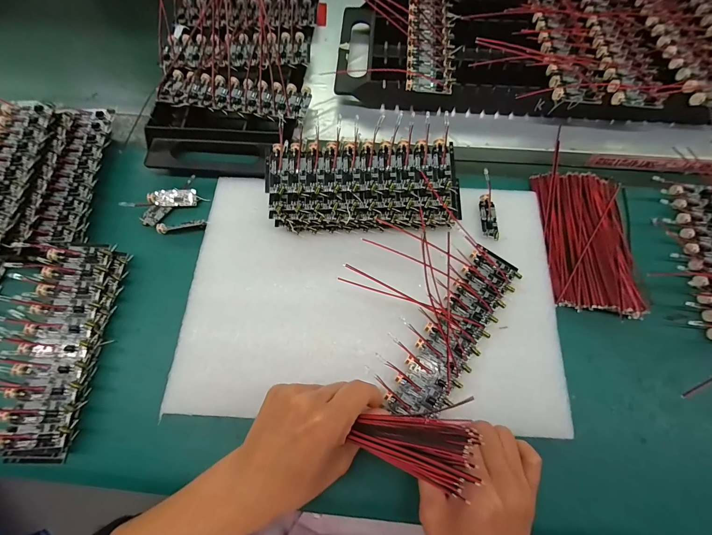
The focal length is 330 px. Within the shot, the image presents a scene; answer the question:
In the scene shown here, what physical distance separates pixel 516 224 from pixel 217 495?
0.32 meters

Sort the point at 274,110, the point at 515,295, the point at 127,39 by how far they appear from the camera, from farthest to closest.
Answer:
the point at 127,39
the point at 274,110
the point at 515,295

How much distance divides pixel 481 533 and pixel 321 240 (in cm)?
23.6

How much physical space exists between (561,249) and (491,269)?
0.240 ft

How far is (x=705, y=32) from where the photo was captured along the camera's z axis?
340 mm

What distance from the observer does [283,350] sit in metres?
0.27

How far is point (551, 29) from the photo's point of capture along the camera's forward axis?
33.7 cm

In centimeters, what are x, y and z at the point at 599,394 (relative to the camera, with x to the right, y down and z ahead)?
(19.9, 10.4, 26.6)

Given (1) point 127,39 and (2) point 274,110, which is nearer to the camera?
(2) point 274,110

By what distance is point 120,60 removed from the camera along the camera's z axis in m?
0.57

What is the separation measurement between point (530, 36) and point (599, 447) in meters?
0.39

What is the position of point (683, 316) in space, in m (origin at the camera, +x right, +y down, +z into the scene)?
(0.290, 0.044, 0.288)

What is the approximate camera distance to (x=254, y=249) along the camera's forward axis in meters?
0.30

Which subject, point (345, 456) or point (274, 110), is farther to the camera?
point (274, 110)

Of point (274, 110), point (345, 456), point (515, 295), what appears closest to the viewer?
point (345, 456)

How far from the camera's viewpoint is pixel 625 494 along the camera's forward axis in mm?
247

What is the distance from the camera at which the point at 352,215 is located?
0.28 metres

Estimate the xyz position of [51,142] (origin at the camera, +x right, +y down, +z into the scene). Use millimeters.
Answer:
(-297, -122, 318)

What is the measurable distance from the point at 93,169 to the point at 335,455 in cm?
34.9

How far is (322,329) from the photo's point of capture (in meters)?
0.28

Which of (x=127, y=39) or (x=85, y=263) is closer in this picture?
(x=85, y=263)

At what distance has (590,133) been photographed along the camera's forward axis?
33.8cm

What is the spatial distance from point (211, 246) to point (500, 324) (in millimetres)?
267
